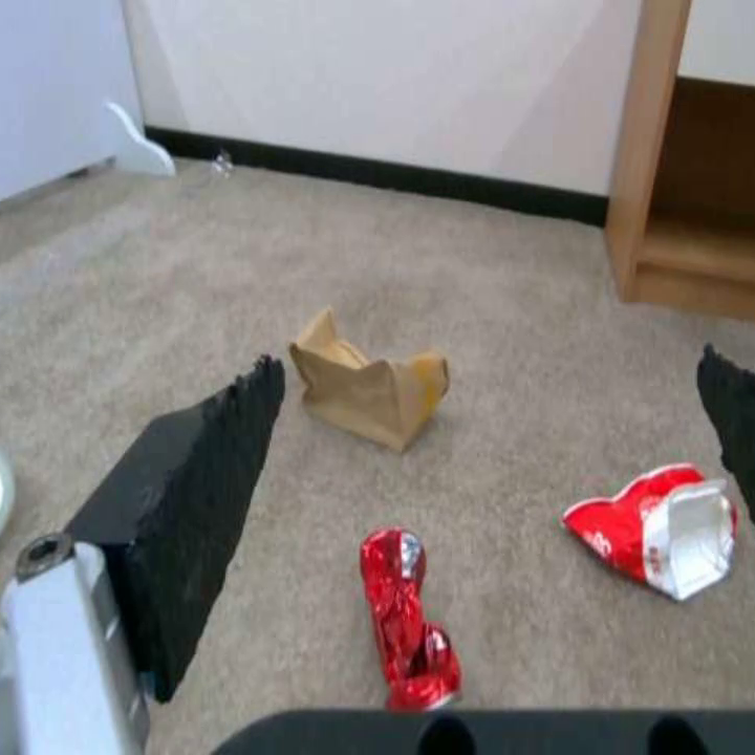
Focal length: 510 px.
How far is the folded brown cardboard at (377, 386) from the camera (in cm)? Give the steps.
Physical span ≈ 16.8 cm
Edges: (288, 350), (435, 410)
Apparent span = √((435 - 288)² + (410 - 350)²) = 159 px
Distance = focal length · physical span / apparent span = 510 · 16.8 / 159 = 53.9 cm
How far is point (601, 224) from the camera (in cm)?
117.5
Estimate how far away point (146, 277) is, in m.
0.824
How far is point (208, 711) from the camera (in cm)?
36.6
